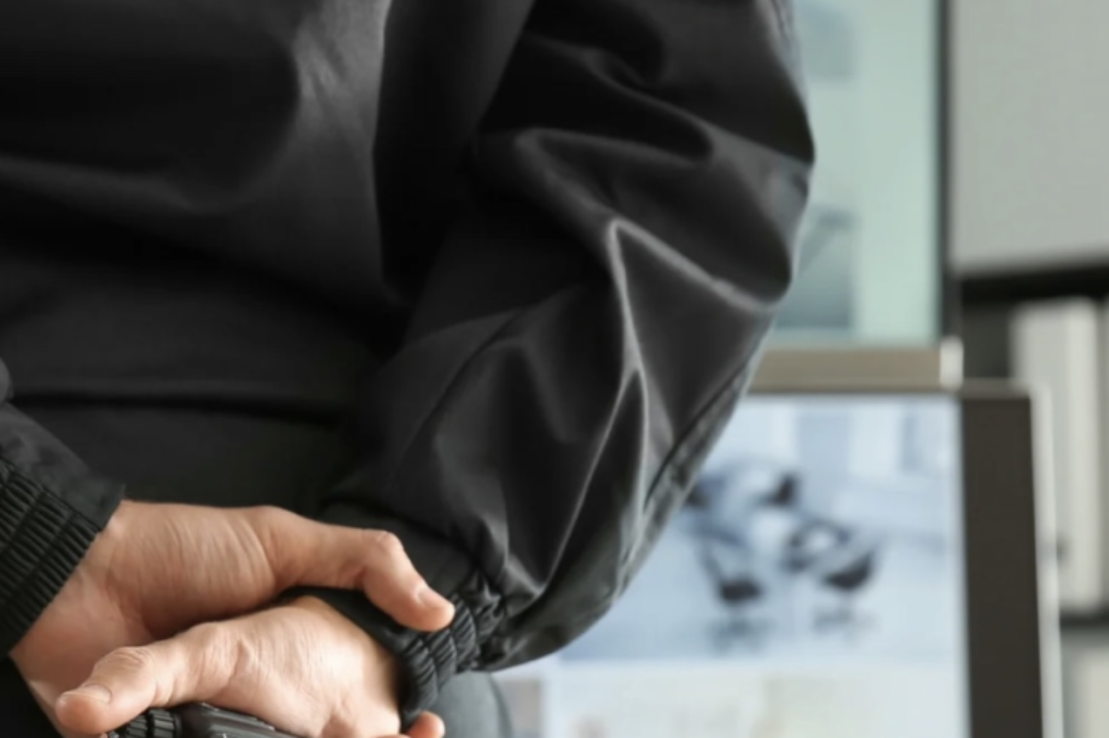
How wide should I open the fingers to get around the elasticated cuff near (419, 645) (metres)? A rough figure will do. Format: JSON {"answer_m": 0.1}
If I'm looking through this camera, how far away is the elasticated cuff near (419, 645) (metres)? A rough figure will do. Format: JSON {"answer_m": 1.5}
